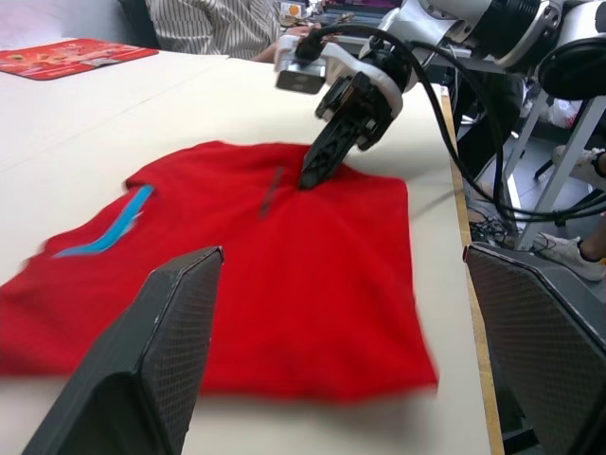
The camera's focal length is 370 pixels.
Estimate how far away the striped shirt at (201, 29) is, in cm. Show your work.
Physical span ~ 35.1 cm
Edge pixels: (155, 29), (279, 29)
Apparent span = 279 - 155 = 124 px
Distance = focal length * physical span / apparent span = 370 * 35.1 / 124 = 104.7 cm
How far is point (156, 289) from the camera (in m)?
0.071
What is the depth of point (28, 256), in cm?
23.3
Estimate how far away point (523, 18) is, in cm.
28.6
